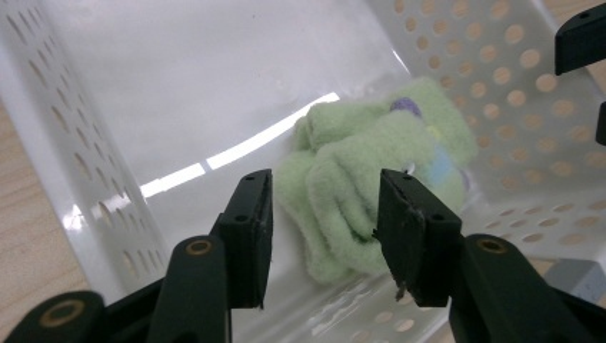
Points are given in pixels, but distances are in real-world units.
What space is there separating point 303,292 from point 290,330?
0.02 meters

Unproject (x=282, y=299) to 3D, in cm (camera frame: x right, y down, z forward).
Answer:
(-1.1, 6.6, 16.0)

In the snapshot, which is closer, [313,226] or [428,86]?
[313,226]

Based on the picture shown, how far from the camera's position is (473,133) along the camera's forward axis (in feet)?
0.67

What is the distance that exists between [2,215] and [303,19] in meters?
0.19

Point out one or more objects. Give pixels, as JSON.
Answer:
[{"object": "white basket", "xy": [87, 187]}]

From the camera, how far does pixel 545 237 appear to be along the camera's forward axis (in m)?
0.15

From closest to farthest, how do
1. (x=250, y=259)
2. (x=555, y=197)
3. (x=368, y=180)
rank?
(x=250, y=259)
(x=368, y=180)
(x=555, y=197)

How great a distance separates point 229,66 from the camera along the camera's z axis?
18.2 centimetres

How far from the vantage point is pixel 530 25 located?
154 mm

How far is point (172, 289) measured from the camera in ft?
0.17

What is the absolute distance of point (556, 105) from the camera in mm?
159

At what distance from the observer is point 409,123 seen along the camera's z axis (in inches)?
5.59

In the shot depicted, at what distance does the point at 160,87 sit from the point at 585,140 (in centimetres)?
22.2

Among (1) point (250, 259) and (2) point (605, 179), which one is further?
(2) point (605, 179)

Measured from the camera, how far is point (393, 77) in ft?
0.71

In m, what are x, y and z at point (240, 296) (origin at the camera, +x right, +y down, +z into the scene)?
(-0.014, 0.028, 0.068)
